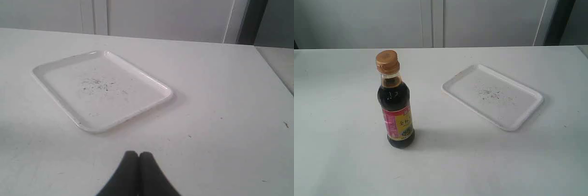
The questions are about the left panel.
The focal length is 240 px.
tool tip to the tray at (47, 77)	42.8cm
